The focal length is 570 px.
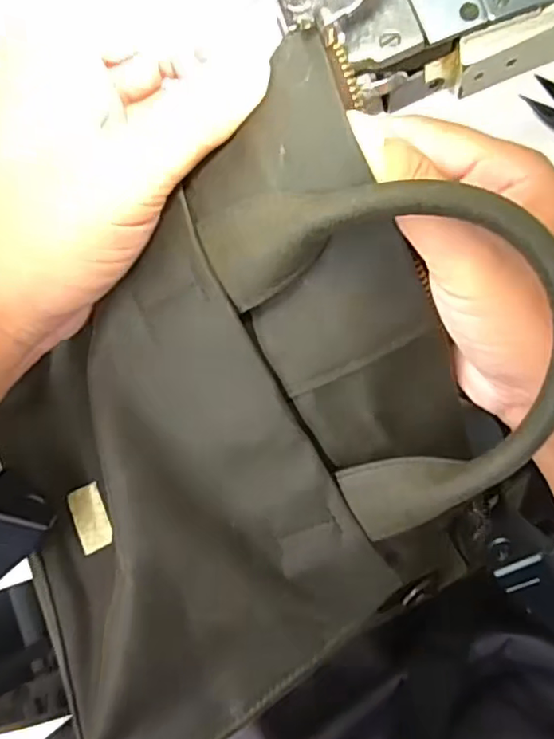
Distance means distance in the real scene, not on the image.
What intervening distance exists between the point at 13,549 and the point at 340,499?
128 millimetres

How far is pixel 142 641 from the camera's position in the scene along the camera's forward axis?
0.23 metres

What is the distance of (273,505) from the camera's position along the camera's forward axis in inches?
9.27

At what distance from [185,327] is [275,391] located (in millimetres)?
42

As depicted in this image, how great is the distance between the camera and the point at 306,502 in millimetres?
232

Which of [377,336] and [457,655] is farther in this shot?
[457,655]

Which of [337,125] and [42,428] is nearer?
[337,125]

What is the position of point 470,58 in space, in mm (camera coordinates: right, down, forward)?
(69, -110, 199)

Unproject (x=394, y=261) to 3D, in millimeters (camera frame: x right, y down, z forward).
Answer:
(41, -37, 193)

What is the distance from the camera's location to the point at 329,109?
0.614ft

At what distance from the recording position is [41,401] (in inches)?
10.48

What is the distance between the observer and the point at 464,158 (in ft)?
0.65

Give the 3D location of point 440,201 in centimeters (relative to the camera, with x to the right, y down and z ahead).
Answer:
(4.8, -4.9, 16.4)

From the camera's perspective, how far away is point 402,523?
0.22 m

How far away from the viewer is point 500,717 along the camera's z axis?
1.229ft

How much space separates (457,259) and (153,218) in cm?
10.1

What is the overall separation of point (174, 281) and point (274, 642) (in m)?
0.16

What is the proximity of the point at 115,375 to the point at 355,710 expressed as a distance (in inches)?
11.50

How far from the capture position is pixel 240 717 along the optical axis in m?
0.24

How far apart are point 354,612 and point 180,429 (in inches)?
4.60

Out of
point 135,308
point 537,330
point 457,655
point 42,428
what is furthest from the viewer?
point 457,655

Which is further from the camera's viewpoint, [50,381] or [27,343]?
[50,381]

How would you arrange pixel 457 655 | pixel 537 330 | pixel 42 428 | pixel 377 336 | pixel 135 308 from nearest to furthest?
pixel 537 330 < pixel 377 336 < pixel 135 308 < pixel 42 428 < pixel 457 655
